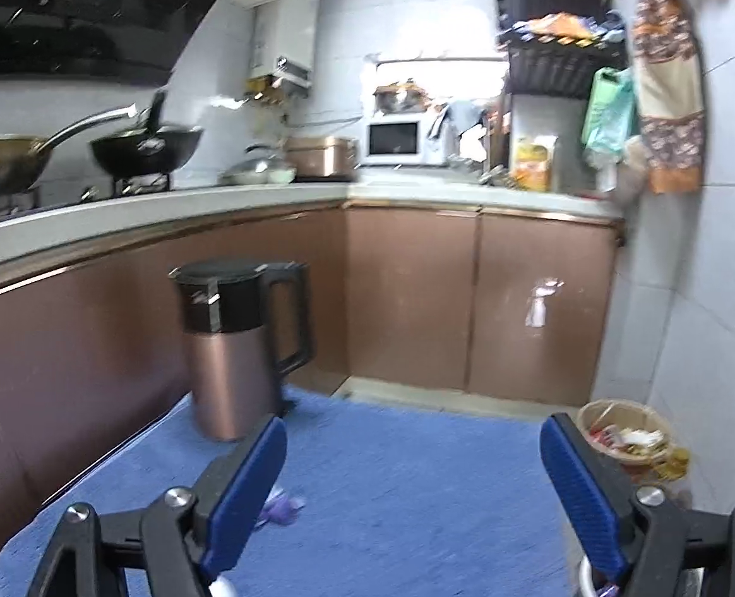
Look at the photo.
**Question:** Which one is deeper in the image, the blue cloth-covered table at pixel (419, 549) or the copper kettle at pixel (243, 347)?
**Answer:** the copper kettle

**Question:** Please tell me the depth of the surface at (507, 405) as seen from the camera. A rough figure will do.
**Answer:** ~1297 millimetres

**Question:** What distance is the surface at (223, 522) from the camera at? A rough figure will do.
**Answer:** ~70 millimetres

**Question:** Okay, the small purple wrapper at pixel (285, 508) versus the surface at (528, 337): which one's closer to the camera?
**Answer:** the small purple wrapper at pixel (285, 508)

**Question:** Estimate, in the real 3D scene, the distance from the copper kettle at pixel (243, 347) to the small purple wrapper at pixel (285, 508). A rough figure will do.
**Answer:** ~220 millimetres

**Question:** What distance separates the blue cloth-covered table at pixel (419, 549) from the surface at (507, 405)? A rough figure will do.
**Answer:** ~1075 millimetres

